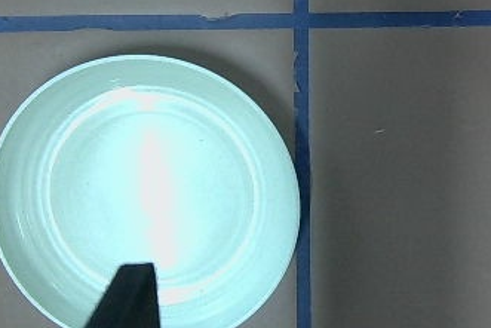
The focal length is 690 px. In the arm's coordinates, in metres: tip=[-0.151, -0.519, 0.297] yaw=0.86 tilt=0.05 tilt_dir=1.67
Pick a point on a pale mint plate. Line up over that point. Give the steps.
Pale mint plate: at (135, 159)
Going straight down, the gripper lands at: (328, 94)
Gap right in the image ≈ -0.127 m
Gap up in the image ≈ -0.039 m
Image right, in the arm's axes = (cos(yaw), sin(yaw)) = (cos(0.86), sin(0.86)) = (0.652, 0.758)
Image up, in the arm's axes = (-sin(yaw), cos(yaw)) = (-0.758, 0.652)
Move = gap right × image right + gap up × image up = -0.127 × (0.652, 0.758) + (-0.039) × (-0.758, 0.652) = (-0.053, -0.122) m
New position = tip + move = (-0.151, -0.519) + (-0.053, -0.122) = (-0.204, -0.641) m
Length of the move = √((-0.053)² + (-0.122)²) = 0.133 m
Already lined up (within 0.02 m)? 0.133 ≥ 0.02, so no
